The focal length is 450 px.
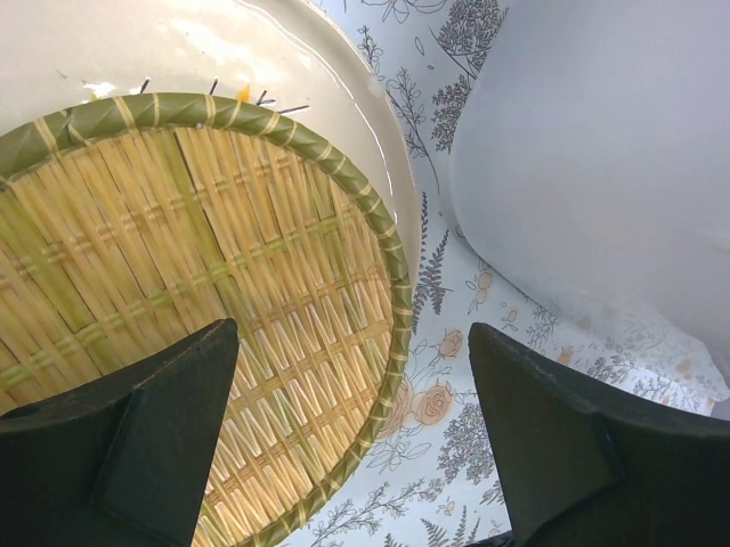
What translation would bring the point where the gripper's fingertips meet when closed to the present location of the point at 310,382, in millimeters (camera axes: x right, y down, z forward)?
(-18, 27, 41)

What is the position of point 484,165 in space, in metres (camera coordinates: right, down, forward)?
(0.060, -0.053, 0.210)

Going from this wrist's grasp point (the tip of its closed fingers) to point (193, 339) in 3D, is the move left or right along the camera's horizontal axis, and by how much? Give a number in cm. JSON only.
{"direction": "left", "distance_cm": 4.3}

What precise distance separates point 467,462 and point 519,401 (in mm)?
229

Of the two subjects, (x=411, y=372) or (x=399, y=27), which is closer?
(x=399, y=27)

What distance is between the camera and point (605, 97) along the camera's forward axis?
6.40 inches

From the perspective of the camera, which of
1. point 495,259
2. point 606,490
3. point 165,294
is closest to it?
point 606,490

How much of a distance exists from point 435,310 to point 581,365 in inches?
7.57

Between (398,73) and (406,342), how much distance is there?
12.5 centimetres

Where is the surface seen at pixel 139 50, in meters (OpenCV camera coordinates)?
(-0.069, -0.073, 0.142)

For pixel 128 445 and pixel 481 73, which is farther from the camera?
pixel 481 73

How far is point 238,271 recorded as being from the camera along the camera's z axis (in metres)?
0.163

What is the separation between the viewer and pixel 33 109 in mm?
130

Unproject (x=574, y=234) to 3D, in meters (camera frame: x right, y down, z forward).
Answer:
(0.087, -0.017, 0.178)

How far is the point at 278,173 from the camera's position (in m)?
0.158

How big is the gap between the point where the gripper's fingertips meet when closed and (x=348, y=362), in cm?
5.1

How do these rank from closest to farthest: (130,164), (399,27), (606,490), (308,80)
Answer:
1. (606,490)
2. (130,164)
3. (308,80)
4. (399,27)

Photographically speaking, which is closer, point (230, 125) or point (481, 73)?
point (230, 125)

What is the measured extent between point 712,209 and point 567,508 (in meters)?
0.100

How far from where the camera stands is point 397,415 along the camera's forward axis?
257 mm

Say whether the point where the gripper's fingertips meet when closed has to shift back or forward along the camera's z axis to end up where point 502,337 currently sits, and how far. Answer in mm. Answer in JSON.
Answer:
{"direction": "back", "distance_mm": 24}

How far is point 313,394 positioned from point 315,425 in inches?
0.55

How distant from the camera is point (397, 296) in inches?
7.73

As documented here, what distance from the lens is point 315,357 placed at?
189 millimetres

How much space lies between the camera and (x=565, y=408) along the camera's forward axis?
0.083m

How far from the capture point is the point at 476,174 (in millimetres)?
216

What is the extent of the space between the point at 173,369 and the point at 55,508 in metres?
0.038
